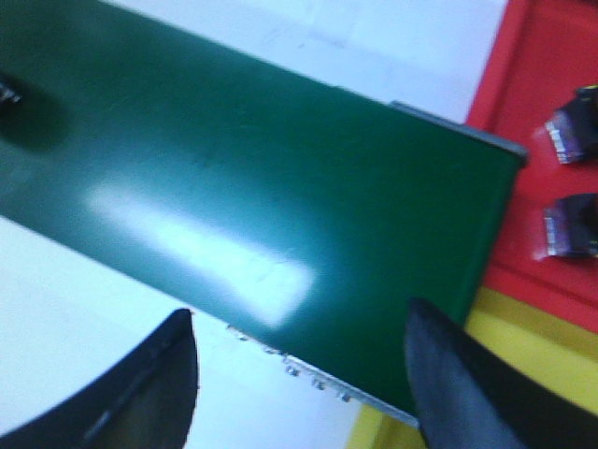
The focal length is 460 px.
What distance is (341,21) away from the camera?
1.156 ft

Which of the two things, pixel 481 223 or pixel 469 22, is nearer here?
pixel 481 223

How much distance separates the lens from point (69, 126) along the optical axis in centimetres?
26.6

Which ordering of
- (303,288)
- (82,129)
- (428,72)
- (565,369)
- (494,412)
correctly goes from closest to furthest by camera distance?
1. (494,412)
2. (303,288)
3. (82,129)
4. (565,369)
5. (428,72)

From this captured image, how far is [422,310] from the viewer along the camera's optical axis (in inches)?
4.18

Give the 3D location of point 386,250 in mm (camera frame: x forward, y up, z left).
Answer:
(245, -19, -48)

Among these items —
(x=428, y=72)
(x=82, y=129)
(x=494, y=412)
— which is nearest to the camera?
(x=494, y=412)

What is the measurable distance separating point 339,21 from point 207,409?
0.291 m

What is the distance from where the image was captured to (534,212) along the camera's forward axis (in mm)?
311

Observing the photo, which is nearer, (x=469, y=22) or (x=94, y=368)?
(x=94, y=368)

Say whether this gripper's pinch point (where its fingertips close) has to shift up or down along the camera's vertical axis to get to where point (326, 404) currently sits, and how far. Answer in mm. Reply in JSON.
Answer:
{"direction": "down", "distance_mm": 90}

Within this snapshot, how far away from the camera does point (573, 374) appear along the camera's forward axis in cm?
28.9

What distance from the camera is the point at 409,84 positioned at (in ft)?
1.107

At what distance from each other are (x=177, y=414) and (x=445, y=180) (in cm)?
19.8

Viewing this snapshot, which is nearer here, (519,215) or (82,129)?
(82,129)

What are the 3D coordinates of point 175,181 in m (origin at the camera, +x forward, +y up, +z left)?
(0.257, 0.018, 0.067)

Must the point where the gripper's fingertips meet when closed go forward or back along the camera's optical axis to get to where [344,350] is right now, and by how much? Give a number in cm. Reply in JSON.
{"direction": "forward", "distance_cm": 11.8}

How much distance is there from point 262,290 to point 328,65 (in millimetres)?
185

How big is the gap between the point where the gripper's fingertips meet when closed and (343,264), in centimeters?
13.0

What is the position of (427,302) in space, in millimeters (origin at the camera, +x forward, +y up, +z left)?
(110, -21, -31)

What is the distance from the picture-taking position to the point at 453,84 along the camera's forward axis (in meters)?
0.336

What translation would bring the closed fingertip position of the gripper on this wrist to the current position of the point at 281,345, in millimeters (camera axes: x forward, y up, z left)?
(120, -36, 10)

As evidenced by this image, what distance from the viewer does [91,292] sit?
316 mm

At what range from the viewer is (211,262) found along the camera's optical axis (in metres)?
0.247

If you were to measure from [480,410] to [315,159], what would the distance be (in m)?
0.195

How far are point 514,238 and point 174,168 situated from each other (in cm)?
22.3
